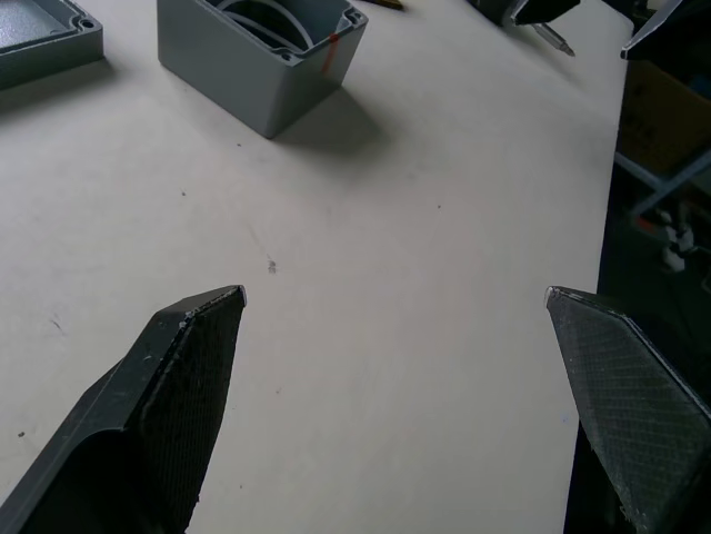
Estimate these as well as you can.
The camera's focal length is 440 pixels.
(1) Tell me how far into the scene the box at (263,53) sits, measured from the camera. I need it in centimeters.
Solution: 19.0 centimeters
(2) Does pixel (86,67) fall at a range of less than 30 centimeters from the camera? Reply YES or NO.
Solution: YES
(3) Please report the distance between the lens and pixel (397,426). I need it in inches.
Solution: 6.5 inches
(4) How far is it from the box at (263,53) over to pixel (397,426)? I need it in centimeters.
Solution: 16.5 centimeters
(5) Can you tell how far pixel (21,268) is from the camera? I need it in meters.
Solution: 0.146 meters
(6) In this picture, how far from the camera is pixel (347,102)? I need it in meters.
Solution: 0.257 meters
